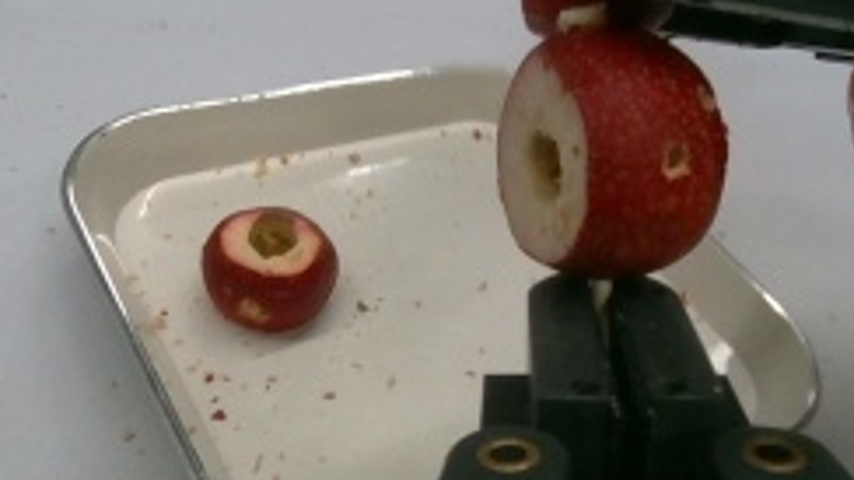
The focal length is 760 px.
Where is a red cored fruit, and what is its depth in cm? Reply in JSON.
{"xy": [614, 138], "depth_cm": 7.3}
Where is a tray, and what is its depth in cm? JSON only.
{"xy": [320, 418], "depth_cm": 16.4}
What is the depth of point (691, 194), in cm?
7.5
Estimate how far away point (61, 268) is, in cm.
17.4
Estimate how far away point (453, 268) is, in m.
0.20
